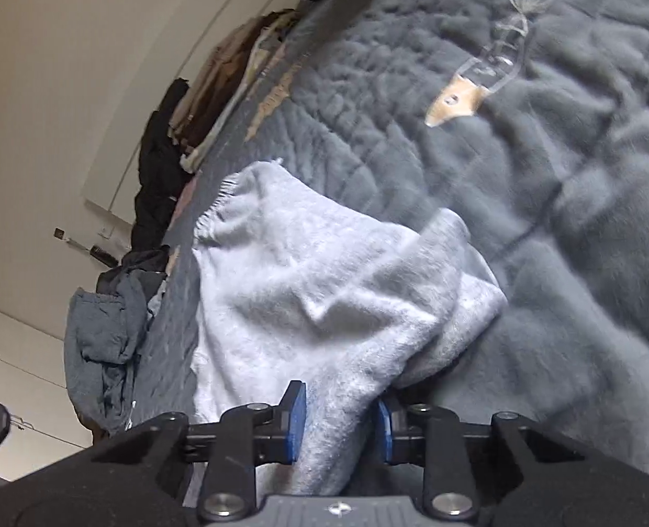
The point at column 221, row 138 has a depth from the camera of 129 cm.
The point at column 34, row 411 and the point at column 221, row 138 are 196 cm apart.
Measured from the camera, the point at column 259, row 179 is 44 cm away.
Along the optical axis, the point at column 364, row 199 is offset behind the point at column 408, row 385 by 14 cm.
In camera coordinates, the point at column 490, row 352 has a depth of 13 cm.
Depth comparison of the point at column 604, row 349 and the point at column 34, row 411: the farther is the point at column 34, row 411.
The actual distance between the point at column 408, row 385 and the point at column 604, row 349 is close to 7 cm.
